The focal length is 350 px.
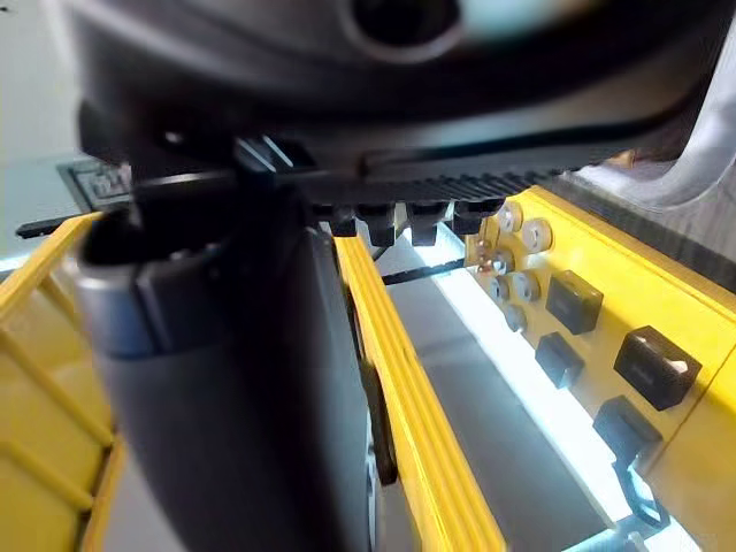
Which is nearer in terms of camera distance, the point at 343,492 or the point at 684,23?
the point at 684,23

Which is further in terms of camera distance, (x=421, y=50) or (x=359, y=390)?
(x=359, y=390)

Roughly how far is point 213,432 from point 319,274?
2.8 centimetres

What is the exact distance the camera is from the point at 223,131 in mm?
53

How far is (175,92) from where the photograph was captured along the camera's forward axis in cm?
4.9

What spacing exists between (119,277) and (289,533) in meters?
0.056

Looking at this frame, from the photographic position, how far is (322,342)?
0.060m

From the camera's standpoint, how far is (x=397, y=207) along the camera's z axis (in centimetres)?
13.7

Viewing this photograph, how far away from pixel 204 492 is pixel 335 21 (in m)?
0.068

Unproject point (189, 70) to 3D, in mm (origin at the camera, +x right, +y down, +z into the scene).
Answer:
(-25, -29, 46)

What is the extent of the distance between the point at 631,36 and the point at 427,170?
3.3 centimetres

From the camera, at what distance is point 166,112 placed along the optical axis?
0.171 ft

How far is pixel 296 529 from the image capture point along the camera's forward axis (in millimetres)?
66

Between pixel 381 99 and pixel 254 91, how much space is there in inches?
0.68

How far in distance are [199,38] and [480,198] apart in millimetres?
59

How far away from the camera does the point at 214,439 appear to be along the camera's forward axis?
4.9cm

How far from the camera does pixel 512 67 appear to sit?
0.046m

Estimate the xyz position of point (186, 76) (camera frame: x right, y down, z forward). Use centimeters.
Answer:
(-2.6, -2.8, 4.7)

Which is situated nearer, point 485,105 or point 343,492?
point 485,105

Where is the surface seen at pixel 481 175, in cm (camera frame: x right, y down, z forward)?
(2.0, -2.1, 6.6)

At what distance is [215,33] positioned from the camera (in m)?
0.044
